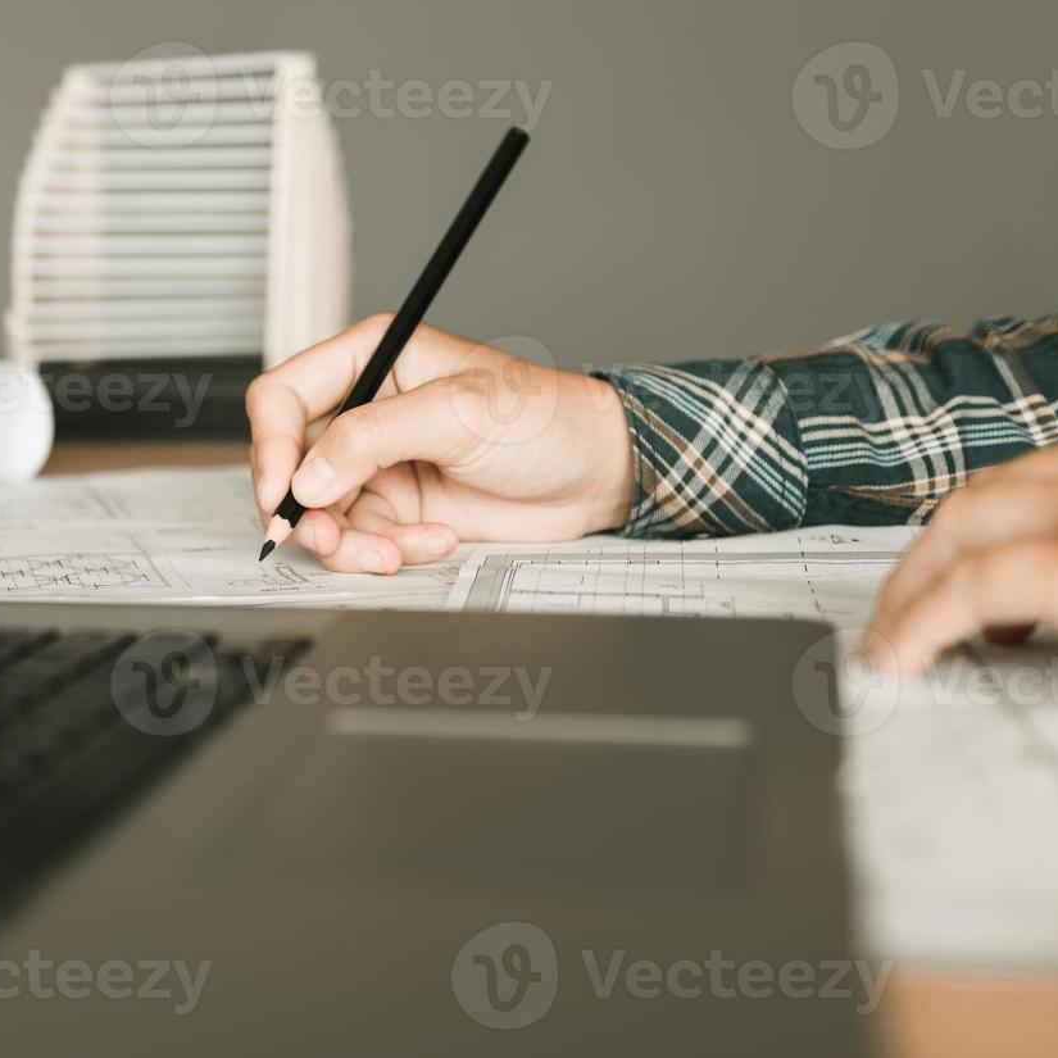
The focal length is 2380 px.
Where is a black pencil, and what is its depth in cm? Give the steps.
Position in the image: (413, 310)
Edges: (263, 559), (522, 134)
Size in pixels = sqrt((522 - 263)^2 + (559 - 134)^2) = 498 px
Real size ≈ 15.9 cm
Depth = focal length * real size / size in pixels = 2380 * 15.9 / 498 = 76.0 cm
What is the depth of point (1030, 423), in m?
0.743
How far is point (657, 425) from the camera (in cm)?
73.9
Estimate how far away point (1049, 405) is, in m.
0.744
